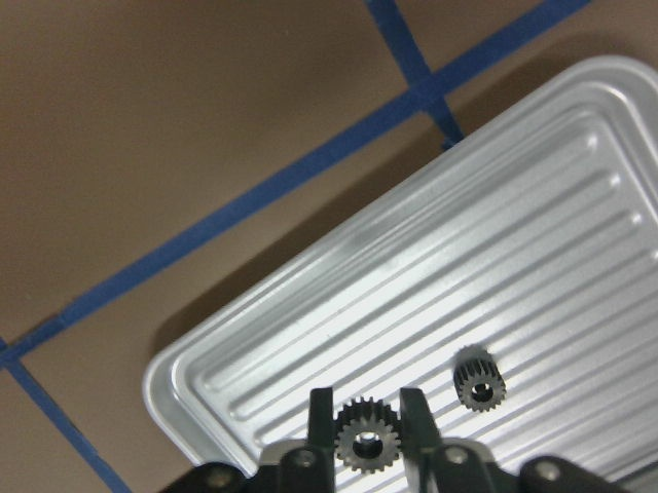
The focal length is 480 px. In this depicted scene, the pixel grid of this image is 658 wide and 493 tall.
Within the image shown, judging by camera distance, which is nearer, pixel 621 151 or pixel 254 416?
pixel 621 151

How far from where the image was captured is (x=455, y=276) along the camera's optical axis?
212mm

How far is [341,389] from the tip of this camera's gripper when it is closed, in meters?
0.07

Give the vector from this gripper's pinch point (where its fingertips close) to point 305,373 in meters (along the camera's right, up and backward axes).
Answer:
(-0.024, -0.004, -0.070)

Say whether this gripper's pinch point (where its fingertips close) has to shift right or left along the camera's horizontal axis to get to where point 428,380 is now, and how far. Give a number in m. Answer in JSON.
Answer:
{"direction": "right", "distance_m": 0.034}

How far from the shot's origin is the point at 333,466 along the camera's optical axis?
0.11m

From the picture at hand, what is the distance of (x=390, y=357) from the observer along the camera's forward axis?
8.85 inches

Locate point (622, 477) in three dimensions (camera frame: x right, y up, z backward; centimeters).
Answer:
(14.4, -11.4, -23.5)

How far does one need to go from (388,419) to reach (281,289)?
0.10 meters

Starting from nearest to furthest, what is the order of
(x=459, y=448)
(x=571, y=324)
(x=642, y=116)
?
(x=459, y=448) → (x=642, y=116) → (x=571, y=324)

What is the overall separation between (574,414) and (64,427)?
258 millimetres

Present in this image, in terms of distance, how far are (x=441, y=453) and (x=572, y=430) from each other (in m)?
0.15

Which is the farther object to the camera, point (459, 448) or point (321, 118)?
point (321, 118)

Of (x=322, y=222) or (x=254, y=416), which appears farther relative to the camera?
(x=254, y=416)

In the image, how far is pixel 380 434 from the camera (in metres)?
0.13

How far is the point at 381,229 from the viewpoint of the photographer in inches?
8.18

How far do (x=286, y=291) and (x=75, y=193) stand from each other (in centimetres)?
10.5

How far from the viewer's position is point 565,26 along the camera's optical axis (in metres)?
0.18

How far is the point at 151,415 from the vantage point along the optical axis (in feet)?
0.75

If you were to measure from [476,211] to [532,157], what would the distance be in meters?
0.03

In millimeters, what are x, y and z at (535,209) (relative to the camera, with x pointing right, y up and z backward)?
(86, 16, -201)

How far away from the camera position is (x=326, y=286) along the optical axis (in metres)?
0.22

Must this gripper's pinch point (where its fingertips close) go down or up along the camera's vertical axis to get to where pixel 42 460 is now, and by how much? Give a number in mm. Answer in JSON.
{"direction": "down", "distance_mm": 60}

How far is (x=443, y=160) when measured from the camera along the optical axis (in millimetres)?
187

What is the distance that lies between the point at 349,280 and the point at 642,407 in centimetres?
15.0

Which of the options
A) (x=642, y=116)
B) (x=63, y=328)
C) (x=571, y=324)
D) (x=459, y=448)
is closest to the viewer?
(x=459, y=448)

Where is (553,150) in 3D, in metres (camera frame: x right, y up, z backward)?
(0.090, 0.039, -0.193)
